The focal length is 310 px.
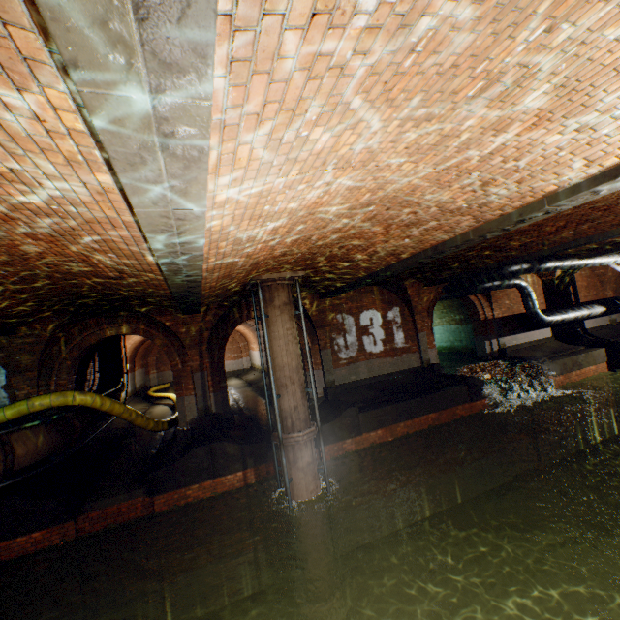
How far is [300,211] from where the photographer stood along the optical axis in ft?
13.6

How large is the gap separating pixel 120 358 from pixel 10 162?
1437 cm

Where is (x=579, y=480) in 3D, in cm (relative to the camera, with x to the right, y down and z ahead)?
(1133, 714, 1302)

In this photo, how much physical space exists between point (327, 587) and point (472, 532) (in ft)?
19.9

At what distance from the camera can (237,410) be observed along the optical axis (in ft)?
48.3

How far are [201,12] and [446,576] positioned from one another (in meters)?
13.4

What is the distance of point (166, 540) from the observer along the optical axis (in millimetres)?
8586

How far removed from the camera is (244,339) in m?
31.7

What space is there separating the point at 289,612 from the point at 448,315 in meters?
16.2

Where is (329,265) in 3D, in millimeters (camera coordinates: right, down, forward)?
(514, -1140, 8016)

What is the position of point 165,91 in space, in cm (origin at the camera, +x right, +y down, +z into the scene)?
(-66, -100, 141)

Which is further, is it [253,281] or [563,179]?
[253,281]

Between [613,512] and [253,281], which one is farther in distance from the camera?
[613,512]

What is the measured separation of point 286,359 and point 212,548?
6001 millimetres

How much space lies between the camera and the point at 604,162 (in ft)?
11.4

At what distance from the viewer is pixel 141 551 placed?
853cm

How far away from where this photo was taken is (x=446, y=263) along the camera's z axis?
1069 centimetres

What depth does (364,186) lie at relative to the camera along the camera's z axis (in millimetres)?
3816

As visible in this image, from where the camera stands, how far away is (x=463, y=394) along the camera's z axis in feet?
41.0

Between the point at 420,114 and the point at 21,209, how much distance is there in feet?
12.3

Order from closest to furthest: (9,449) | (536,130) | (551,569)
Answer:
(536,130) < (9,449) < (551,569)

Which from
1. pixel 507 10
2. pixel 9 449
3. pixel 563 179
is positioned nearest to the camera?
pixel 507 10

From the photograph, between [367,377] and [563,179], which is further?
[367,377]
